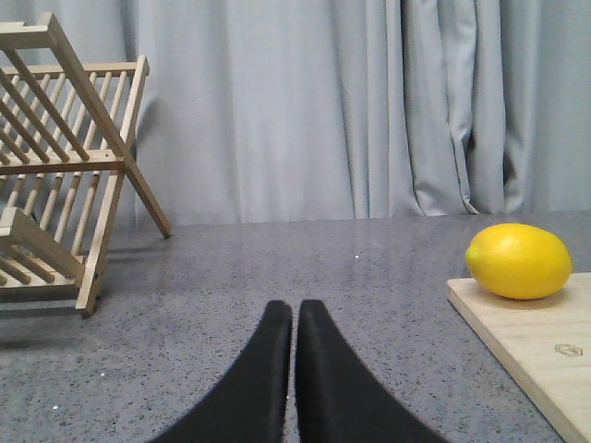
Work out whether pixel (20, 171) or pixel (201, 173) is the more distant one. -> pixel (201, 173)
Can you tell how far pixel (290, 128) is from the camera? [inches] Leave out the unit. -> 30
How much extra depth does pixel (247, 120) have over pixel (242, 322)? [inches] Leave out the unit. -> 14
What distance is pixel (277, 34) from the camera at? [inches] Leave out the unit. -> 29
